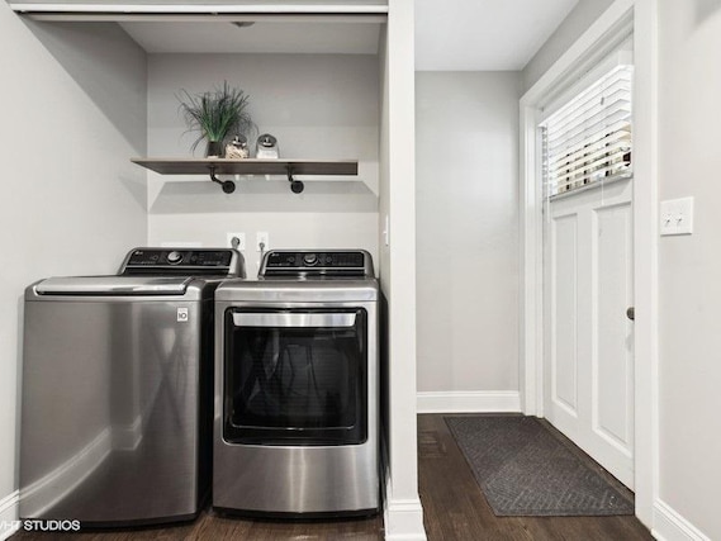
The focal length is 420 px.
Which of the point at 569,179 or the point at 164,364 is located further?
the point at 569,179

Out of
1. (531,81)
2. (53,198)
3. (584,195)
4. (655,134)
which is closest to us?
(655,134)

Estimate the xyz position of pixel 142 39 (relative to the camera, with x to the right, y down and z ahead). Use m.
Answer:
(-1.18, -1.25, 2.35)

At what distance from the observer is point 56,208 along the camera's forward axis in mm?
1817

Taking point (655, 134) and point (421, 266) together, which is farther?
point (421, 266)

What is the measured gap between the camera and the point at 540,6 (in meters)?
2.09

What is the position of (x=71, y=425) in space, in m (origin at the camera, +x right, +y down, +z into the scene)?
(-1.08, 0.58, 1.63)

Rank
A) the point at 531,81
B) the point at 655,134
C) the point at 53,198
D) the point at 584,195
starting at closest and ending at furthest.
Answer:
the point at 655,134 → the point at 53,198 → the point at 584,195 → the point at 531,81

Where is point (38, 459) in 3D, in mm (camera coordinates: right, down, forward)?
(-1198, 705, 1630)

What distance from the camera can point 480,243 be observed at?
2739 millimetres

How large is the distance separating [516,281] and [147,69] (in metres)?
2.58

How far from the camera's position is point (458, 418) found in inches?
104

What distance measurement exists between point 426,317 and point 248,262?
1156 millimetres

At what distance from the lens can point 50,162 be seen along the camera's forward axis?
5.86 feet

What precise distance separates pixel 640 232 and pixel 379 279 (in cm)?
126

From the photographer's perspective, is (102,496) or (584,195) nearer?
(102,496)

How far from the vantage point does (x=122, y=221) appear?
2251mm

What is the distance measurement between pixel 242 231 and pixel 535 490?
1.98m

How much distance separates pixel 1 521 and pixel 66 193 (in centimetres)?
127

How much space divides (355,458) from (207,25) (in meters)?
2.18

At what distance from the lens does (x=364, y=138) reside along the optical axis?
97.2 inches

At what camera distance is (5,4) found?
1.62 metres

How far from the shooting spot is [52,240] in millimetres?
1799
